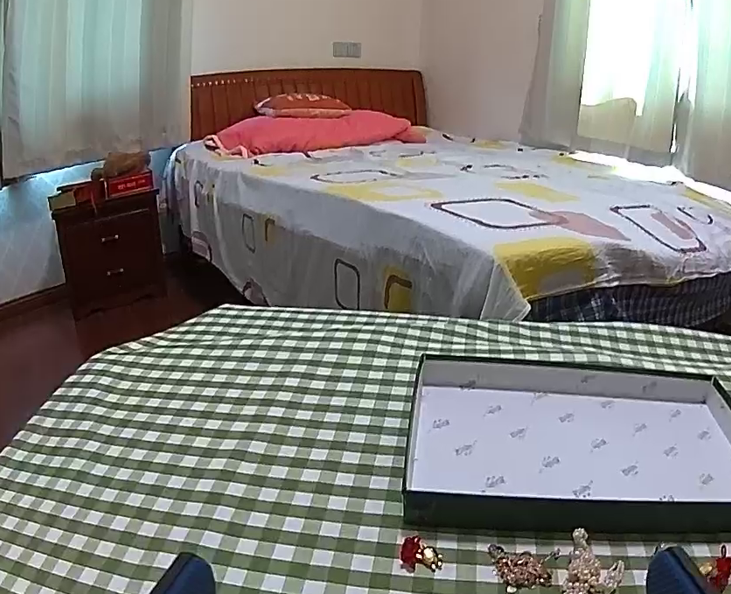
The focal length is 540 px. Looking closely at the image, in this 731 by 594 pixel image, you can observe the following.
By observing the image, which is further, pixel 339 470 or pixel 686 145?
pixel 686 145

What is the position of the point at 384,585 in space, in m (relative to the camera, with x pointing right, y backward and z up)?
(0.009, -0.317, -0.189)

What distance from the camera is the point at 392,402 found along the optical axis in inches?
20.88

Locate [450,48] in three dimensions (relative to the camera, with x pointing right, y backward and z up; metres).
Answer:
(0.438, -2.836, 1.454)

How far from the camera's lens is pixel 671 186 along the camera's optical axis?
5.593 ft

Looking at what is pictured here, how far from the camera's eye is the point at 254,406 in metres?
0.529

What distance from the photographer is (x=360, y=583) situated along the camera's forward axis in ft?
1.050

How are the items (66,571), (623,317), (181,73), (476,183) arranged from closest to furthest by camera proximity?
(66,571) → (623,317) → (476,183) → (181,73)

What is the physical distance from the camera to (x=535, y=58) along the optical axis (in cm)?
229.5

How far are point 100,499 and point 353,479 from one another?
22.5 centimetres

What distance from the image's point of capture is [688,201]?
1.488m

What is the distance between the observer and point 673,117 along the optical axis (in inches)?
69.90

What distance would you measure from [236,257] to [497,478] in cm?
144.8

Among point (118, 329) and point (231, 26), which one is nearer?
point (118, 329)

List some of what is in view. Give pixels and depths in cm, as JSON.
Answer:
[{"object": "shallow dark green box", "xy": [601, 517], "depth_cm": 34.0}, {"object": "nightstand", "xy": [111, 250], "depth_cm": 209.7}, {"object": "bed", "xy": [469, 224], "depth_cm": 92.8}]

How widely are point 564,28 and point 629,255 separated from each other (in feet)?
5.267

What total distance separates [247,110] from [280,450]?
2424mm

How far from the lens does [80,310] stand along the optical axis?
2.091 metres
